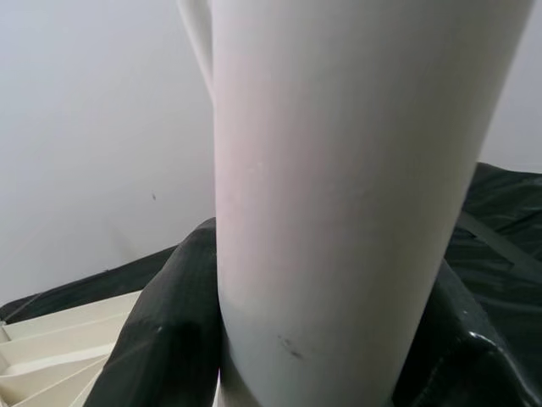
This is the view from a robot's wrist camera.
Question: Looking at this photo, what's the depth of the leg located at (339, 170), in inches?
Answer: 1.9 inches

Question: What is the depth value of point (157, 296), in inches?
Answer: 2.4 inches

Question: What's the distance from my viewpoint to point (237, 336), in inches?
Answer: 2.3 inches

Question: Where along the depth axis is point (291, 291), counting from the camera, in inches?
Answer: 2.1 inches

